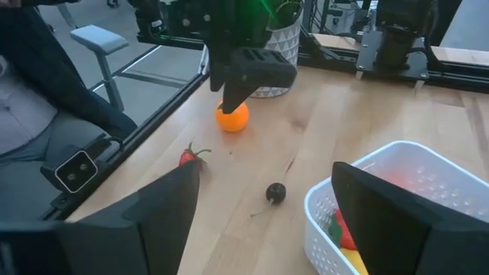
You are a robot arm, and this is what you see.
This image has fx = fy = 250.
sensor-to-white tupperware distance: 0.24 meters
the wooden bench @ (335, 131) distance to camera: 0.40 meters
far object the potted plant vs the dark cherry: The potted plant
